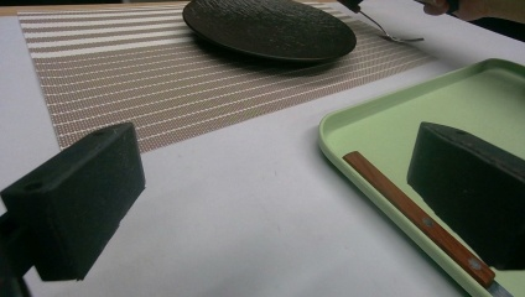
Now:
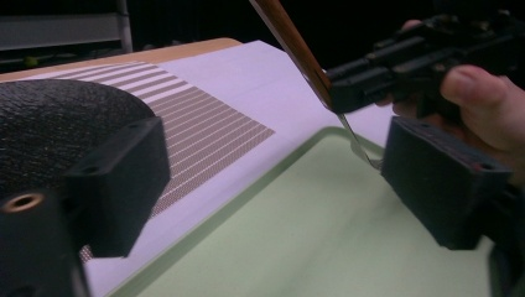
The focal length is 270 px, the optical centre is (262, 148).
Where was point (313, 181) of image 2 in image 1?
[485, 93]
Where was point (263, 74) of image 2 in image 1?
[413, 22]
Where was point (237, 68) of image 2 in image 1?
[388, 14]
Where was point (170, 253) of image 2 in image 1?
[385, 100]
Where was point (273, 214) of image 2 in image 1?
[453, 104]
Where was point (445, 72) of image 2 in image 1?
out of view
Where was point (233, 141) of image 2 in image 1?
[402, 58]
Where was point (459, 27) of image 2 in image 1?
out of view
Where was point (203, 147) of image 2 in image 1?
[379, 58]
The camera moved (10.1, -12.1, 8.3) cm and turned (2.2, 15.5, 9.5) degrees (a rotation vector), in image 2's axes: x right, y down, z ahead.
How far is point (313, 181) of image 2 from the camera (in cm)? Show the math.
Match in image 1: (485, 93)
Lens distortion: small
Corrected for the turn = (485, 93) rotated by (-2.2, -15.5, -9.5) degrees = (373, 86)
Disparity in y = 86 - 181 = -95 px
Pixels from centre = 86 - 148 = -62 px
Depth = (focal length × move down - pixels from centre × move ahead) / disparity = (270 × (-12.1) - (-62) × 8.3) / (-95) = (-3267 - (-514.6)) / (-95) = -2752.4 / (-95) = 29.0 cm
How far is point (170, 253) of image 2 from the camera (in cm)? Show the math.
Match in image 1: (385, 100)
Lens distortion: small
Corrected for the turn = (385, 100) rotated by (-2.2, -15.5, -9.5) degrees = (297, 102)
Disparity in y = 102 - 253 = -151 px
Pixels from centre = 102 - 148 = -46 px
Depth = (focal length × move down - pixels from centre × move ahead) / disparity = (270 × (-12.1) - (-46) × 8.3) / (-151) = (-3267 - (-381.8)) / (-151) = -2885.2 / (-151) = 19.1 cm
